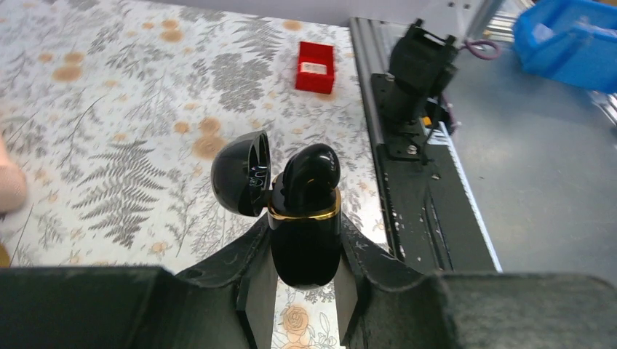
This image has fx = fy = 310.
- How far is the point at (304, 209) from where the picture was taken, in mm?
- 88 millimeters
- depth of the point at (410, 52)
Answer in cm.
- 40.9 centimeters
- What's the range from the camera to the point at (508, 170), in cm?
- 49.3 centimeters
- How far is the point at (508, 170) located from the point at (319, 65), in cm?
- 36.6 centimeters
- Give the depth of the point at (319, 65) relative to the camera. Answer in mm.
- 577 millimeters
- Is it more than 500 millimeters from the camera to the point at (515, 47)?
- yep
